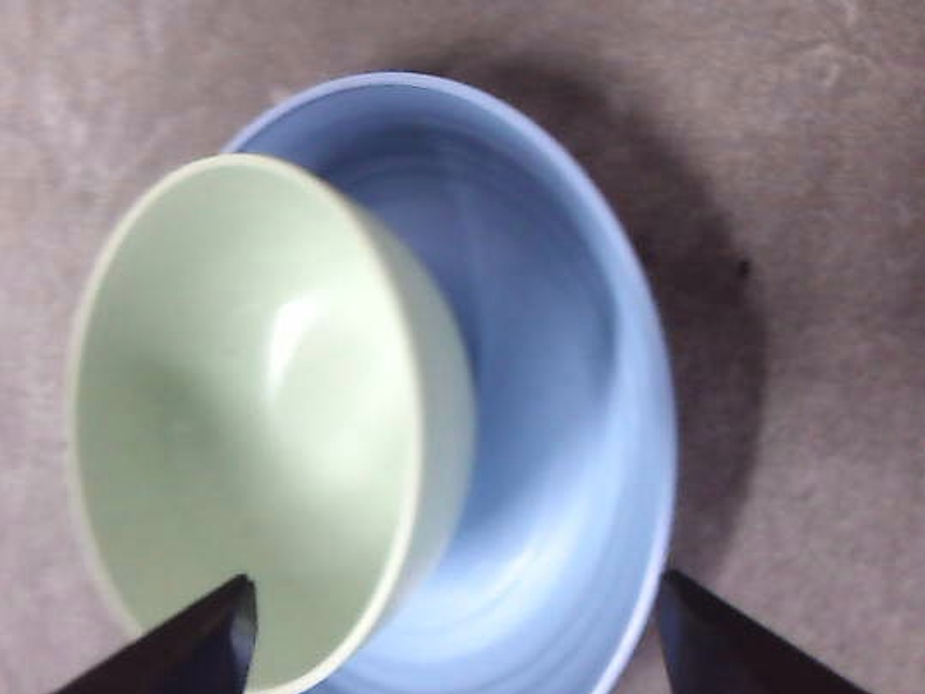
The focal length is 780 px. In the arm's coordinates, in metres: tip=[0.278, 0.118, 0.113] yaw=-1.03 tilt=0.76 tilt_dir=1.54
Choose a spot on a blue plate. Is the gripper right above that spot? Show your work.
Blue plate: pixel (499, 656)
Spot straight below the gripper: (650, 546)
Error right in the image ≈ -0.049 m
Error up in the image ≈ -0.037 m
Image right, in the arm's axes = (cos(yaw), sin(yaw)) = (cos(-1.03), sin(-1.03)) = (0.515, -0.857)
Image up, in the arm's axes = (-sin(yaw), cos(yaw)) = (0.857, 0.515)
Move = error right * image right + error up * image up = -0.049 * (0.515, -0.857) + (-0.037) * (0.857, 0.515) = (-0.057, 0.023) m
Goal = tip + move = (0.278, 0.118) + (-0.057, 0.023) = (0.221, 0.141) m
Length of the move = sqrt((-0.057)^2 + 0.023^2) = 0.061 m
Lined up (within 0.02 m)? 0.061 >= 0.02, so no
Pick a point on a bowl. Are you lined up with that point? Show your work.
Bowl: pixel (273, 406)
Spot straight below the gripper: (650, 546)
Error right in the image ≈ -0.136 m
Error up in the image ≈ 0.032 m
Image right, in the arm's axes = (cos(yaw), sin(yaw)) = (cos(-1.03), sin(-1.03)) = (0.515, -0.857)
Image up, in the arm's axes = (-sin(yaw), cos(yaw)) = (0.857, 0.515)
Move = error right * image right + error up * image up = -0.136 * (0.515, -0.857) + 0.032 * (0.857, 0.515) = (-0.043, 0.133) m
Goal = tip + move = (0.278, 0.118) + (-0.043, 0.133) = (0.235, 0.251) m
Length of the move = sqrt((-0.043)^2 + 0.133^2) = 0.140 m
Lined up (within 0.02 m)? 0.140 >= 0.02, so no
